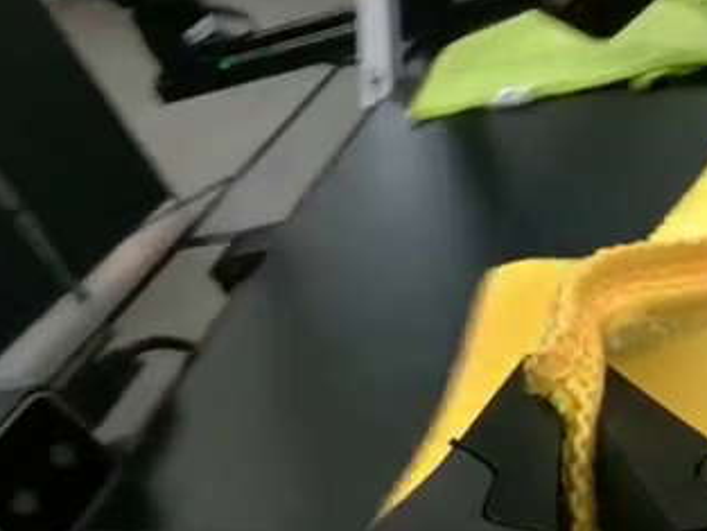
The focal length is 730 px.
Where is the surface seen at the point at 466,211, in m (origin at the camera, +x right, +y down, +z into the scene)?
(0.051, -0.024, 0.324)

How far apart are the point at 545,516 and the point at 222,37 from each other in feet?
2.17

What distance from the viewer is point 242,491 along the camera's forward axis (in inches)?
9.77

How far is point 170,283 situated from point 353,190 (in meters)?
2.08

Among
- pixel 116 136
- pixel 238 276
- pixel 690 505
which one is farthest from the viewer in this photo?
pixel 116 136

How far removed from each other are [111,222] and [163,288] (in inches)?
18.09

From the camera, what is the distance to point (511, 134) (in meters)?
0.36

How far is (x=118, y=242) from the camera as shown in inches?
106.67

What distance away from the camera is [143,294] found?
241.9cm

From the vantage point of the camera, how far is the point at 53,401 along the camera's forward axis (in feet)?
0.87

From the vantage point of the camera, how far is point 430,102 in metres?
0.42

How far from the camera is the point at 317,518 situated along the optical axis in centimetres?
22.4

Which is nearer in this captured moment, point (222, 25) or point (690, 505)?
point (690, 505)

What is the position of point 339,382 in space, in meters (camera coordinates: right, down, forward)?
(-0.004, 0.042, 0.270)

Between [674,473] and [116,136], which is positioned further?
[116,136]

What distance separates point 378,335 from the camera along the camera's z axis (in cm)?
28.1

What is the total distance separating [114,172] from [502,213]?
8.454 feet

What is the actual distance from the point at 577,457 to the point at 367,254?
250mm

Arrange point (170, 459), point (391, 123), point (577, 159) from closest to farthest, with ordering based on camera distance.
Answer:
point (170, 459)
point (577, 159)
point (391, 123)

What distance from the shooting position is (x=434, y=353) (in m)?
0.26

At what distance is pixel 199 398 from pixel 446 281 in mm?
106

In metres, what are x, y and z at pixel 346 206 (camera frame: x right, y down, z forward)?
(-0.002, -0.030, 0.375)

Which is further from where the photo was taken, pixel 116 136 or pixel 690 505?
pixel 116 136
